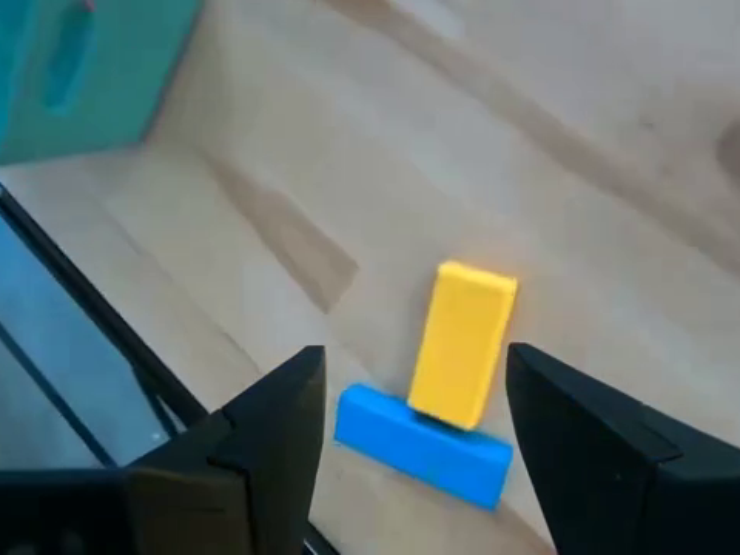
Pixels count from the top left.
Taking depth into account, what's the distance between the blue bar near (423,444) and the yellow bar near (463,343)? Approximately 0.049 metres
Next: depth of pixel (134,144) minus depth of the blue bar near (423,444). Approximately 0.065 metres
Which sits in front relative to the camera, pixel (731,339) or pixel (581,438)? Pixel (581,438)
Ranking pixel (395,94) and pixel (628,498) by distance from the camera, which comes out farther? Pixel (395,94)
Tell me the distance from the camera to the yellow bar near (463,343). Approximately 0.190 metres
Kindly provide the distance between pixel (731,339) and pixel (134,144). Approximately 0.285 metres
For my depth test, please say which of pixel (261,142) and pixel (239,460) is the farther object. Pixel (261,142)
